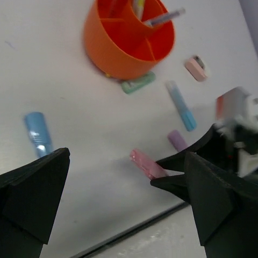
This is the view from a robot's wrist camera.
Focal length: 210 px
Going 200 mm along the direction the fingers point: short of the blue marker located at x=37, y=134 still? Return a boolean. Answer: False
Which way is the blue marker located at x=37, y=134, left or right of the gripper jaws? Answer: Left.
